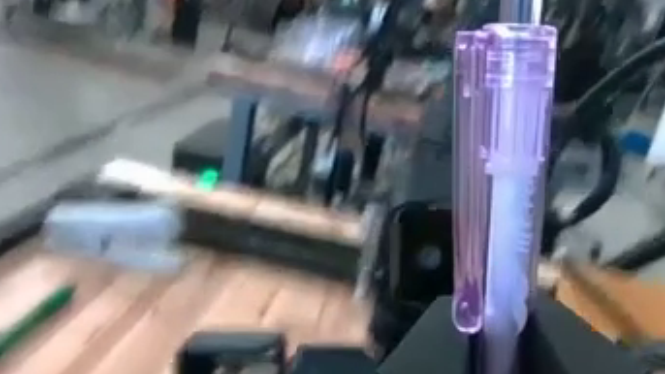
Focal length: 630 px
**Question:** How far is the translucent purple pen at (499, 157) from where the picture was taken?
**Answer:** It's about 3.4 inches away.

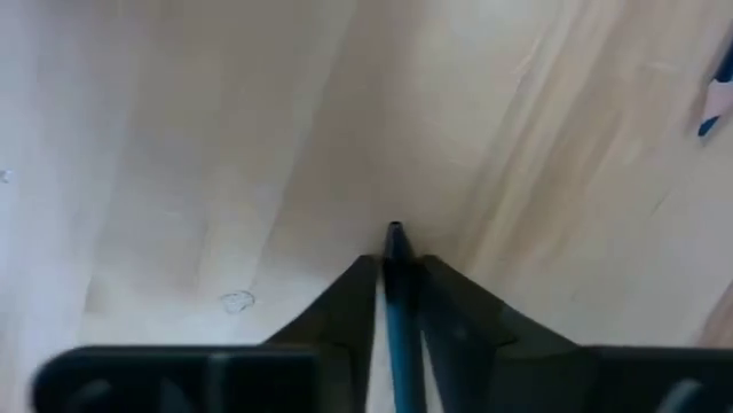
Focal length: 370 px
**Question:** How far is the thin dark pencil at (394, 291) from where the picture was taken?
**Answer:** It's about 3.6 inches away.

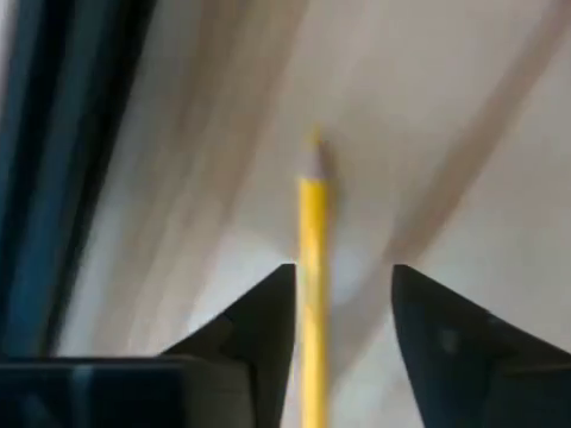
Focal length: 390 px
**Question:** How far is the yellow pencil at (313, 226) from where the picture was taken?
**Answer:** It's about 4.4 inches away.

